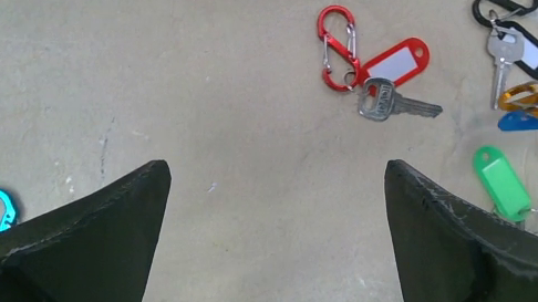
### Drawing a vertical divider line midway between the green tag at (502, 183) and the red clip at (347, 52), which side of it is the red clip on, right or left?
Left

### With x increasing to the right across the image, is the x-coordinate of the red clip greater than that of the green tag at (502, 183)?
No

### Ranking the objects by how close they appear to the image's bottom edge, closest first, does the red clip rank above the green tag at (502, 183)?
No

